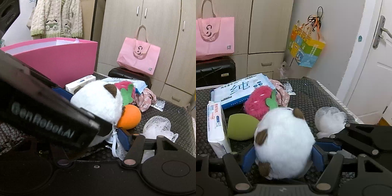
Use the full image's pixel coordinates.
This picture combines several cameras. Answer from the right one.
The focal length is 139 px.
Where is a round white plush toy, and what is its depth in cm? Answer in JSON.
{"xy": [284, 143], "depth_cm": 13.2}
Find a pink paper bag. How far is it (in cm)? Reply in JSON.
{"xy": [210, 37], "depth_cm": 66.1}
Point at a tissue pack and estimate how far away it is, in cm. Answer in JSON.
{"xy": [216, 128], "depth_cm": 16.2}
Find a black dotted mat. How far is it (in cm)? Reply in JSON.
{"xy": [310, 92], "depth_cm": 34.9}
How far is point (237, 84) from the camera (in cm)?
27.6
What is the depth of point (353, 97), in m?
0.86
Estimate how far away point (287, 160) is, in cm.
13.0
